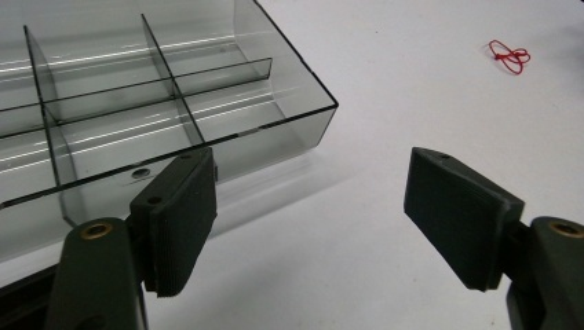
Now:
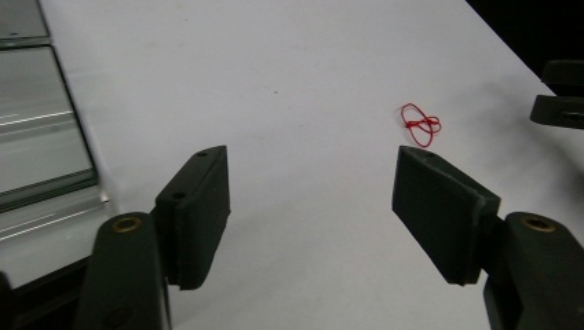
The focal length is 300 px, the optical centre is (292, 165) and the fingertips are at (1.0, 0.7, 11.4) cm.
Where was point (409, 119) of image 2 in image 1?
[498, 52]
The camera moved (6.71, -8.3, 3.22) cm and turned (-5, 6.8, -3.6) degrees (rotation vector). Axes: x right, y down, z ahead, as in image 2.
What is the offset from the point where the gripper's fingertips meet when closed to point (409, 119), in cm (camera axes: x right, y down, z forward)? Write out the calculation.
In image 1: (498, 52)
Lens distortion: small
Corrected for the turn = (498, 52) rotated by (5, -6.8, 3.6) degrees = (462, 42)
Parallax in y = 42 - 119 = -77 px
Pixels from centre = 42 - 165 = -123 px
Depth = (focal length * move down - pixels from centre * move ahead) / parallax = (300 * (-8.3) - (-123) * 3.22) / (-77) = (-2490 - (-396.06)) / (-77) = -2093.94 / (-77) = 27.2 cm
Right of the camera = (x - centre x) * depth / focal length = (409 - 292) * 27.2 / 300 = 10.6 cm
Down from the camera = (y - centre y) * depth / focal length = (119 - 165) * 27.2 / 300 = -4.2 cm
From the fingertips = (right, down, depth) - fingertips = (10.6, -4.2, 27.2) - (1.0, 0.7, 11.4) = (9.6, -4.9, 15.8) cm
Between the fingers? no
